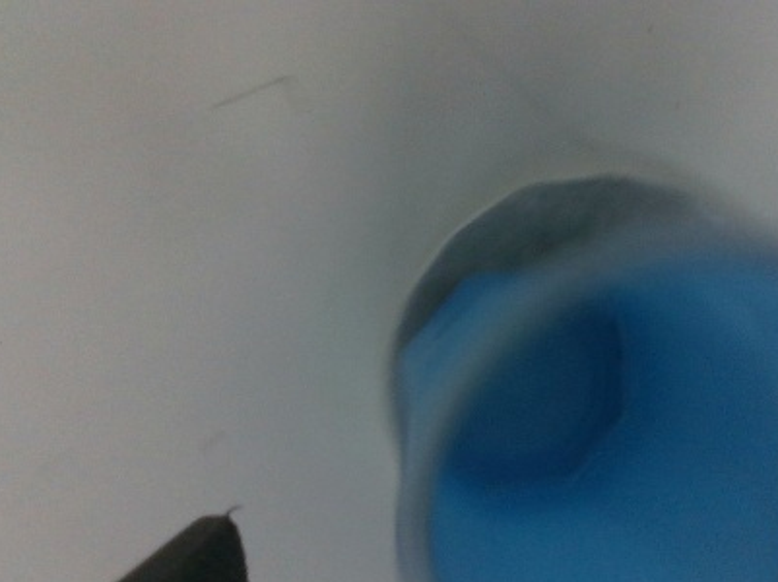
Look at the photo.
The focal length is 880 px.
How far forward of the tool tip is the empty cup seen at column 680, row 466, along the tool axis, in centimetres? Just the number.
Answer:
6.9
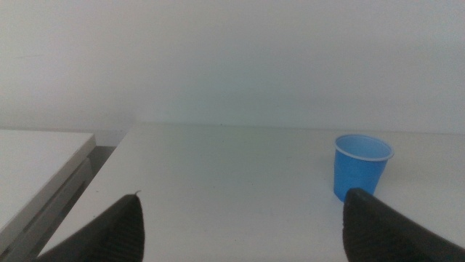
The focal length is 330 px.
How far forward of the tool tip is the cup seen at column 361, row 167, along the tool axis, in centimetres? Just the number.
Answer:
25.3
